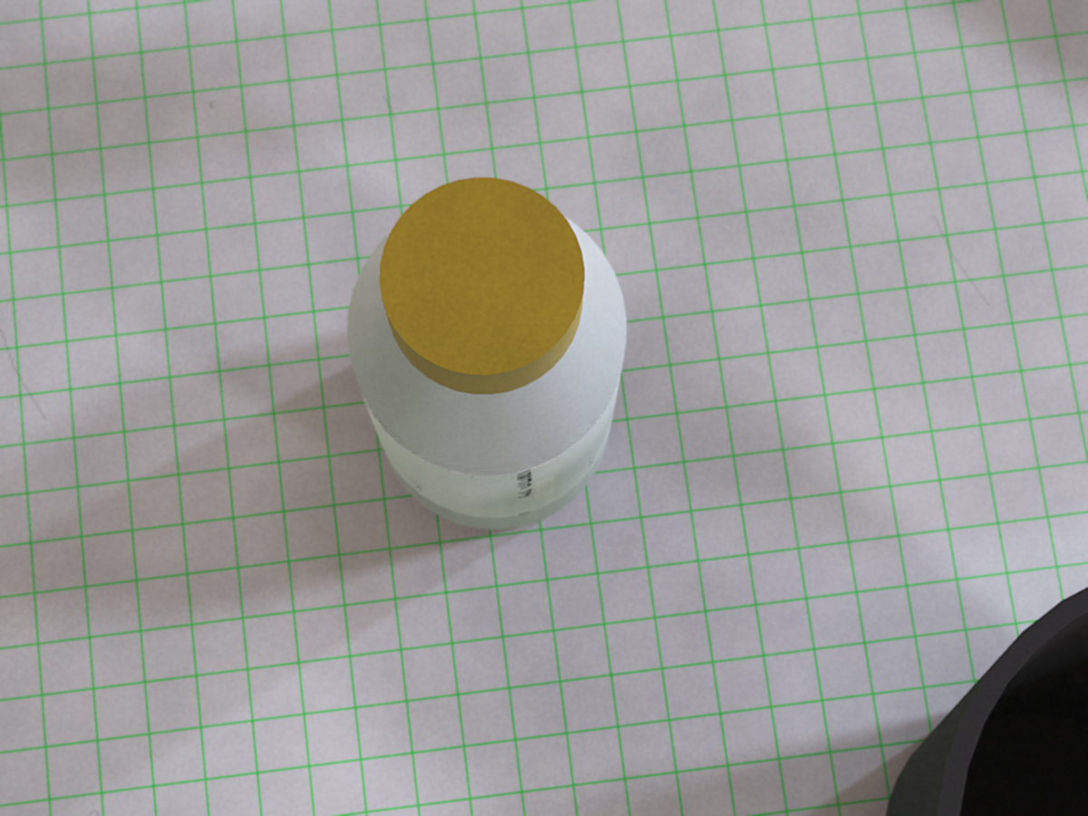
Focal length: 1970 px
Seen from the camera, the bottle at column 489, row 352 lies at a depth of 284 mm.
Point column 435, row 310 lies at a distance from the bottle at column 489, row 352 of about 10 mm.
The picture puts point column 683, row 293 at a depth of 388 mm.
